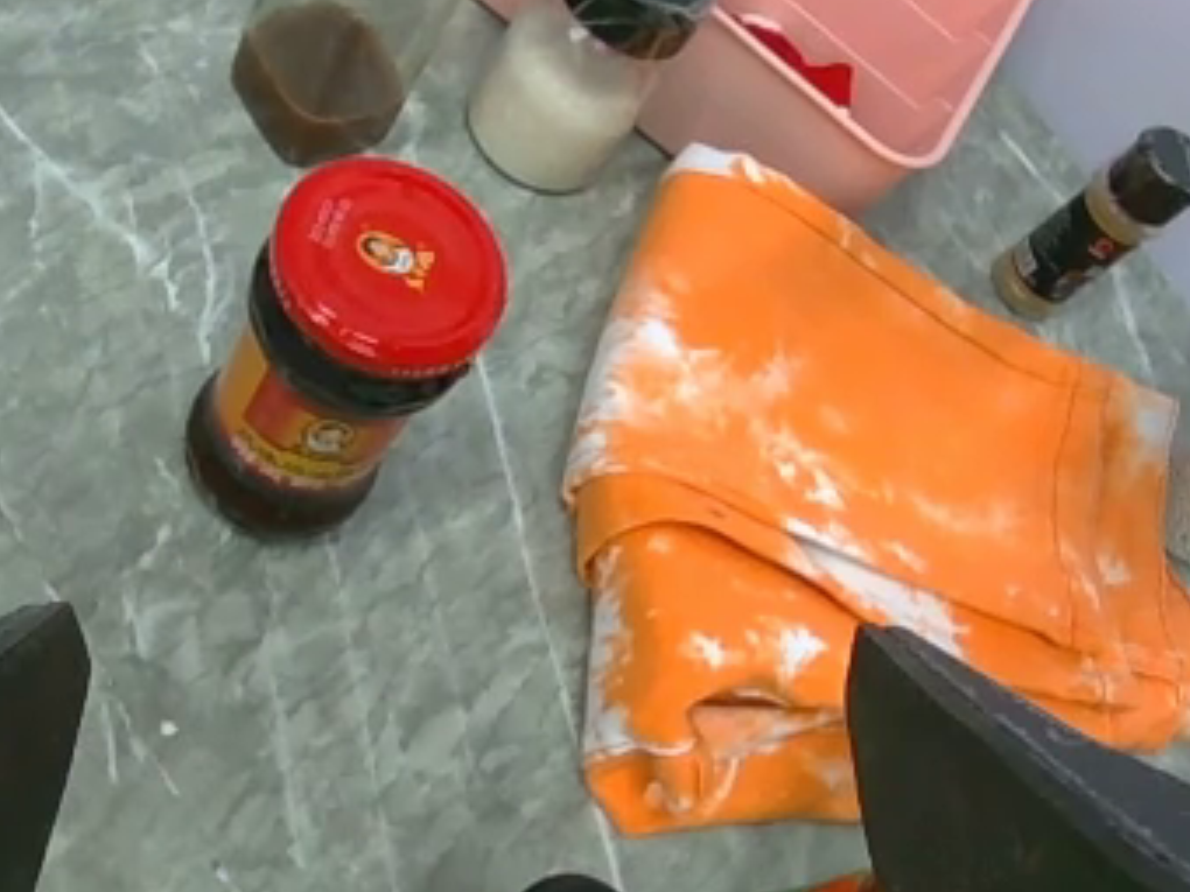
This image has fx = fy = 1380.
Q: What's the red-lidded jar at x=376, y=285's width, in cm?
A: 5.7cm
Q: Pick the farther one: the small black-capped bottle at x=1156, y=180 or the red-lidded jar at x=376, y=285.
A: the small black-capped bottle
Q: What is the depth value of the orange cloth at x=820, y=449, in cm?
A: 54.0cm
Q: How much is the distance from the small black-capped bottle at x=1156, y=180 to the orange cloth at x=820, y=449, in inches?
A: 8.2in
